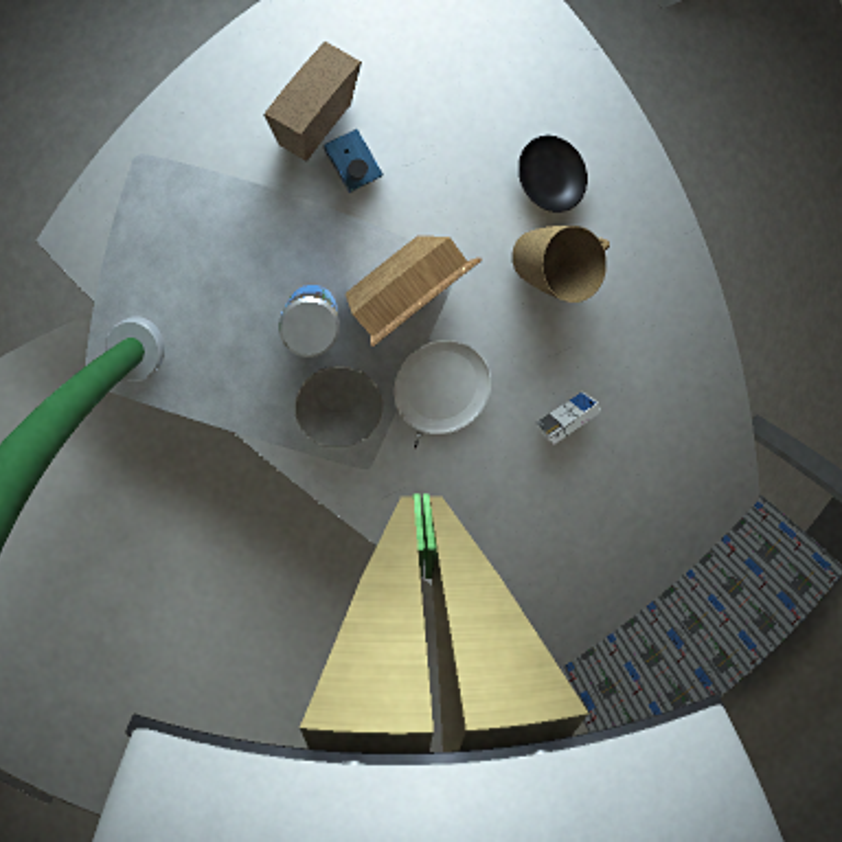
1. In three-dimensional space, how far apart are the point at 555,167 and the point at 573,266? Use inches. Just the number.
5.9
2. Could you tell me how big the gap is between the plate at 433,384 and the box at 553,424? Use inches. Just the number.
4.3
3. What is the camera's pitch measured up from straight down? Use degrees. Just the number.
28
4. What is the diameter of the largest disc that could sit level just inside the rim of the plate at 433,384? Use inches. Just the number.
5.6
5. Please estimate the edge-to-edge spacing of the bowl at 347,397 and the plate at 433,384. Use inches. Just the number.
1.5
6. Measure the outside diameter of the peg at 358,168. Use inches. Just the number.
0.9
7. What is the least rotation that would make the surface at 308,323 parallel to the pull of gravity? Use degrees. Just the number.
90
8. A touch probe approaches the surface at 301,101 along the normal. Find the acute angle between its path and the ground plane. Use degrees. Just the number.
90
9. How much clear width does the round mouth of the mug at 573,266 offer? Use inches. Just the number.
3.7
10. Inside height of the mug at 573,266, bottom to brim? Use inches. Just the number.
4.1
